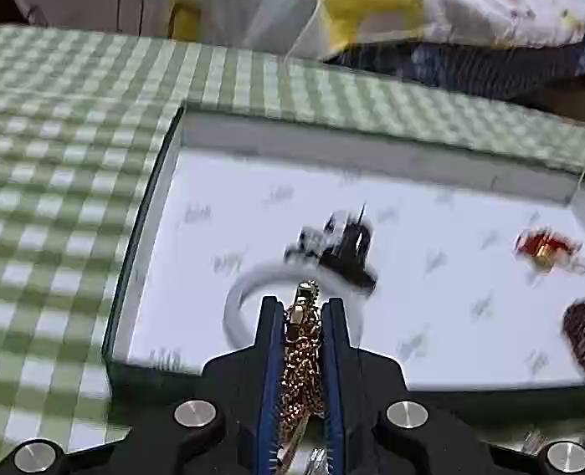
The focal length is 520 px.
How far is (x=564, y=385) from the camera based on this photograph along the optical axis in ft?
0.695

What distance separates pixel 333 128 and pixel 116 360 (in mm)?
235

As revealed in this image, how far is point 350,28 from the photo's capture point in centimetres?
61.0

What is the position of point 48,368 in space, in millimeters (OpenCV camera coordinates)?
(-111, 62, 213)

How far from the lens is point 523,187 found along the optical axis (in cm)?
39.3

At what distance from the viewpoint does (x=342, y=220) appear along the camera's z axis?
13.19 inches

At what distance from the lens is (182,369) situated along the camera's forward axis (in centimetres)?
19.1

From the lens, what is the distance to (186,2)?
2.305ft

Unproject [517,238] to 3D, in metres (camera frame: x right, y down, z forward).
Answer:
(0.164, 0.003, 0.353)

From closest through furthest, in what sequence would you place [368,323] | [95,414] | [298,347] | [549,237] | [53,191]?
1. [298,347]
2. [95,414]
3. [368,323]
4. [53,191]
5. [549,237]

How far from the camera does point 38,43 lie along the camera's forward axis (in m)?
0.497

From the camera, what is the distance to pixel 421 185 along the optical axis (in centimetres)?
38.4

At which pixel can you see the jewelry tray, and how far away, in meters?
[371,142], 0.367 meters

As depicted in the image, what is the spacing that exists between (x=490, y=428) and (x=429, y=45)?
0.642 m

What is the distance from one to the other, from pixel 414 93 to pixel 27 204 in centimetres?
43.7

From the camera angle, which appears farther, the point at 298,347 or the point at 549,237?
the point at 549,237

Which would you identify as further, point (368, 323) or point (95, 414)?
point (368, 323)

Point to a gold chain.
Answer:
(301, 368)

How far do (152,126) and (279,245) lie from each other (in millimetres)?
153
